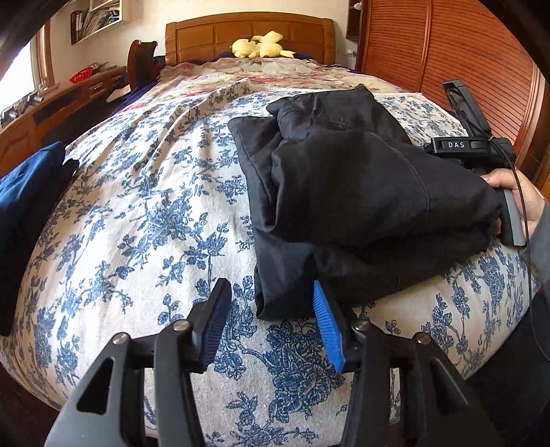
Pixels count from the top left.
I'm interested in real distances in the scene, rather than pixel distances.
The distance from point (316,402) to point (116,240) is 8.3 inches.
In camera coordinates, point (430,328) has a depth of 4.5 inches.
In this image, the depth of point (238,102) is roughly 20.7 inches.
From where the picture was taken, point (158,160) is about 11.4 inches away.
The camera is separated from point (294,226) by 4.6 inches.
